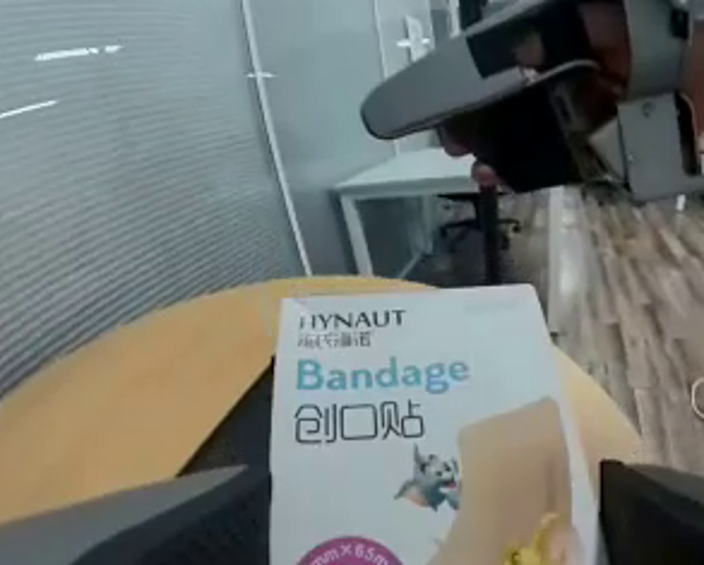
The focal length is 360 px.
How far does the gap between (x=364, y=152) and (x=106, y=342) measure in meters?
1.564

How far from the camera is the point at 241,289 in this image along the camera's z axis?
74.9 cm

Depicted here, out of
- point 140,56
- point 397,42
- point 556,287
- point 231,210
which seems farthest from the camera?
point 397,42

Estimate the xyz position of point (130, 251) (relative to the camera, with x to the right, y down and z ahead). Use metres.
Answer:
(-0.572, -0.082, 0.901)

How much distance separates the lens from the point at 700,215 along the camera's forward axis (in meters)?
2.169

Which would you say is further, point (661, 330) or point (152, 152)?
point (661, 330)

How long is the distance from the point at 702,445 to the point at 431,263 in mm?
1958

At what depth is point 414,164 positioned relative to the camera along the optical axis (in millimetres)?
1780

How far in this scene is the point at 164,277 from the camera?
988 millimetres

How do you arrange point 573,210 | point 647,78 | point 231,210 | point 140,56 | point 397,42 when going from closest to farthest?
point 647,78
point 140,56
point 231,210
point 397,42
point 573,210

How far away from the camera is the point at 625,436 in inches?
9.27

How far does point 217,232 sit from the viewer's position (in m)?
1.146

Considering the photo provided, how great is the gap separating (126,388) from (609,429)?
61.1 cm

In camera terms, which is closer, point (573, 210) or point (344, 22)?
point (344, 22)

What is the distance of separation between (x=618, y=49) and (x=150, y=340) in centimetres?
73.1

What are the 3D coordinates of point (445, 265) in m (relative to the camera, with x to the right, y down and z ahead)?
(0.636, -0.119, 2.414)

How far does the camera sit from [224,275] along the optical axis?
1173mm

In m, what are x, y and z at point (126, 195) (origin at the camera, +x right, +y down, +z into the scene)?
(-0.582, -0.219, 0.883)

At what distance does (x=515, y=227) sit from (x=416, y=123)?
291.5cm

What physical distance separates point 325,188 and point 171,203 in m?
0.753

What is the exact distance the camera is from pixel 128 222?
2.934ft

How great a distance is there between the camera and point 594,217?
102.10 inches
